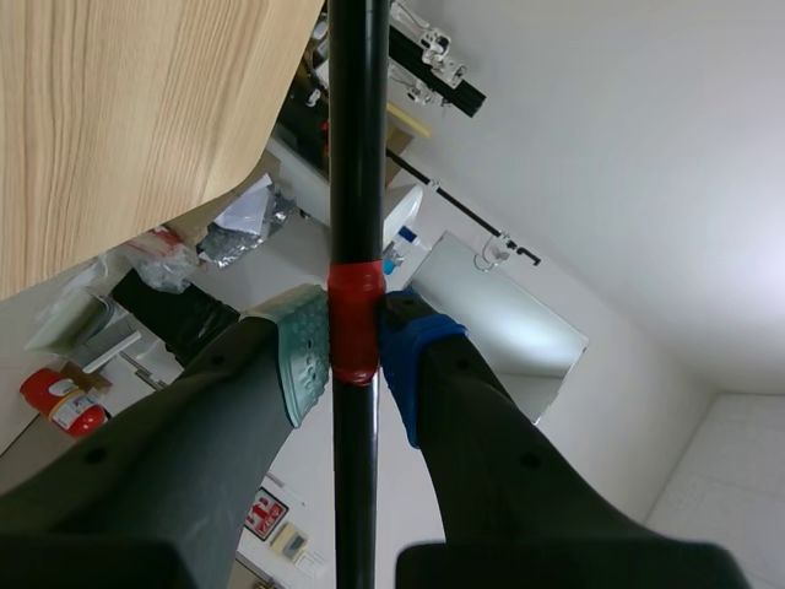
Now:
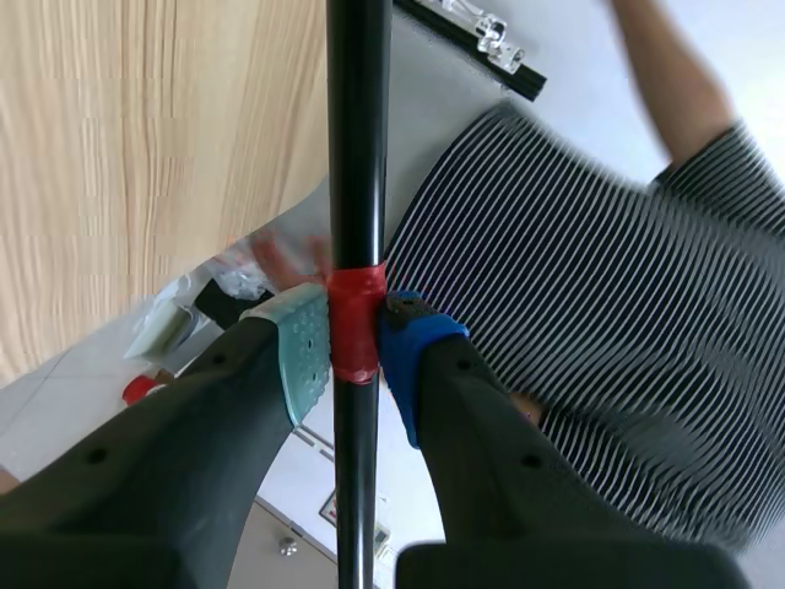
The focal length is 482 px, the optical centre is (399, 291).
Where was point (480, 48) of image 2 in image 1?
[424, 59]
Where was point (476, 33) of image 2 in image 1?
[421, 45]
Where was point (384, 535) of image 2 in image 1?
[302, 540]
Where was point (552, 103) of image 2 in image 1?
[489, 120]
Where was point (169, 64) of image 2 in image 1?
[83, 29]
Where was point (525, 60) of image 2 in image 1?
[466, 77]
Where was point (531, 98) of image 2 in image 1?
[470, 114]
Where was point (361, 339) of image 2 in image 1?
moved
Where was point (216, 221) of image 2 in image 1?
[131, 202]
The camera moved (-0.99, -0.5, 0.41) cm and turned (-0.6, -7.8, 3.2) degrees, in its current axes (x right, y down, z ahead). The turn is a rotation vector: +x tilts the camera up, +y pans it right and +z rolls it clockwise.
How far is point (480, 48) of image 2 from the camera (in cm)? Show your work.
In image 1: (424, 59)
Lens distortion: small
Corrected for the turn = (424, 59) rotated by (0.6, 7.8, -3.2) degrees = (477, 46)
Parallax in x = 477 − 480 = -3 px, too small to triangulate
Depth ≈ 149.8 cm
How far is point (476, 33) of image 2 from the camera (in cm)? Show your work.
In image 1: (421, 45)
Lens distortion: small
Corrected for the turn = (421, 45) rotated by (0.6, 7.8, -3.2) degrees = (474, 32)
Parallax in x = 474 − 476 = -2 px, too small to triangulate
Depth ≈ 146.9 cm
